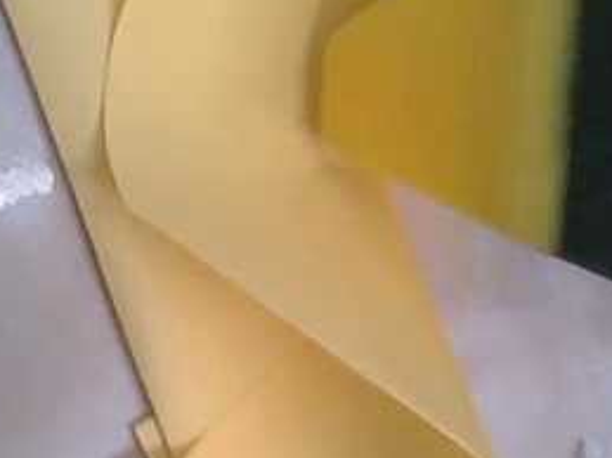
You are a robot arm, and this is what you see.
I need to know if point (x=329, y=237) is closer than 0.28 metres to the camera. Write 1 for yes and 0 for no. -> 1
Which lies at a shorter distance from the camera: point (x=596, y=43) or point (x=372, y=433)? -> Point (x=596, y=43).
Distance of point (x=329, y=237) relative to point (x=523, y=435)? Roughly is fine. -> 0.06 metres.
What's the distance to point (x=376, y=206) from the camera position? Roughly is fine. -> 0.13 metres.
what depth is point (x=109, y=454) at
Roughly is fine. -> 0.11 metres.
